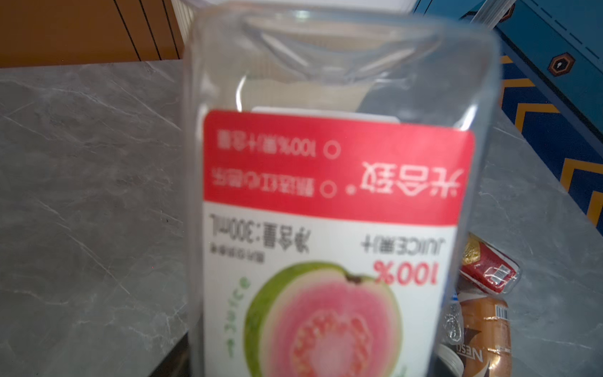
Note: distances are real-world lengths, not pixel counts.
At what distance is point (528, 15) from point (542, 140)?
285mm

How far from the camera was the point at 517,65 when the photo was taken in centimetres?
62.2

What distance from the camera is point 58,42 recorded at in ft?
1.369

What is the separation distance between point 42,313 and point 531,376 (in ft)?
2.113

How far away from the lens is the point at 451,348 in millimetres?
323

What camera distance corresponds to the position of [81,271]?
30.9 cm

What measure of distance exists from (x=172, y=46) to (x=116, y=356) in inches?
19.48

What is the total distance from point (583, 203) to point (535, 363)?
1.353 ft

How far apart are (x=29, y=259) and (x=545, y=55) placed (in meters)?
1.029

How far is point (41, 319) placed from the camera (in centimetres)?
28.2

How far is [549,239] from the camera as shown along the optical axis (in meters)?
0.457

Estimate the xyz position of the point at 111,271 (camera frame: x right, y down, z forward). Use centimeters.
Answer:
(-24.6, 10.0, 31.4)

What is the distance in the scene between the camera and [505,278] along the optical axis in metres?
0.334

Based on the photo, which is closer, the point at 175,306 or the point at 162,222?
the point at 175,306

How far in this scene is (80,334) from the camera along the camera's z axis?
283mm

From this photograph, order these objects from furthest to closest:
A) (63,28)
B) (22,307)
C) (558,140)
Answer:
(558,140), (63,28), (22,307)

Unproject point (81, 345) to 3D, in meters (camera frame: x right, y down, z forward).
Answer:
(-0.251, 0.168, 0.279)

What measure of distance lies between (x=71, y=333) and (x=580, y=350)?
0.707 metres

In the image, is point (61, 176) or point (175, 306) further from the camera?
point (61, 176)

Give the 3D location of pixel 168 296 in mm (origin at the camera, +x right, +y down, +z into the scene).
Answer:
(-171, 130, 313)

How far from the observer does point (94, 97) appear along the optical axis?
1.376 ft

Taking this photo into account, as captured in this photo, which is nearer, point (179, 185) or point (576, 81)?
point (179, 185)

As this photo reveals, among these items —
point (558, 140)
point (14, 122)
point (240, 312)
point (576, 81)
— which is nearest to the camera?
point (240, 312)
